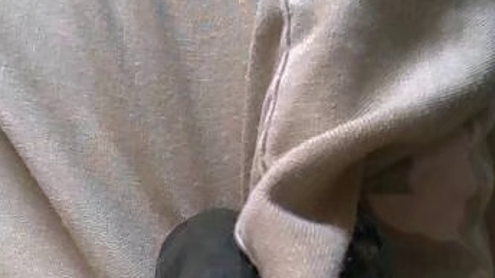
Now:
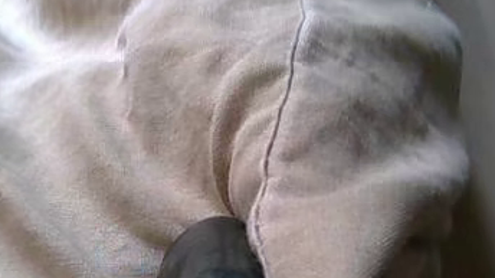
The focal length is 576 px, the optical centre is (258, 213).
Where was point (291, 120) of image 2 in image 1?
moved
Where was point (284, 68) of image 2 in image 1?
moved
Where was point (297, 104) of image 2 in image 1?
moved
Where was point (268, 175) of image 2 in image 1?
moved
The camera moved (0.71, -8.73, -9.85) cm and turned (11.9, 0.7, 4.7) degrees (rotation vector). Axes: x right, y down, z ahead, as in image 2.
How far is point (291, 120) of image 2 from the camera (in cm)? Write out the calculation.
In image 1: it moved, so can't triangulate
Estimated depth ≈ 9.1 cm
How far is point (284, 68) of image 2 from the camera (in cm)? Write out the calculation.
In image 1: it moved, so can't triangulate
Estimated depth ≈ 10.1 cm
